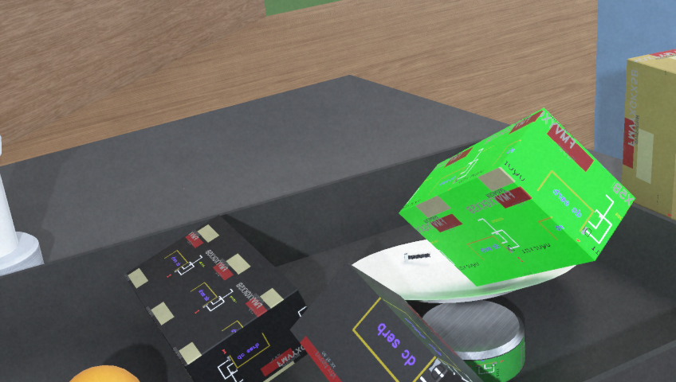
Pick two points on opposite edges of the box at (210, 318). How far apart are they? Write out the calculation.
Real span ≈ 10.0 cm
Opposite edges: (170, 345), (280, 272)
Span in pixels = √((280 - 170)² + (345 - 272)²) = 132 px
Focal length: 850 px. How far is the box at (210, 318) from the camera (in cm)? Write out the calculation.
Distance = focal length × real span / span in pixels = 850 × 10.0 / 132 = 64.4 cm
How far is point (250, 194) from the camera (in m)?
1.050
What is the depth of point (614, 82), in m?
2.295
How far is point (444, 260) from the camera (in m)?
0.814
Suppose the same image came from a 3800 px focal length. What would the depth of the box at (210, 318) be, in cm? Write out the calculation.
Distance = focal length × real span / span in pixels = 3800 × 10.0 / 132 = 287.9 cm
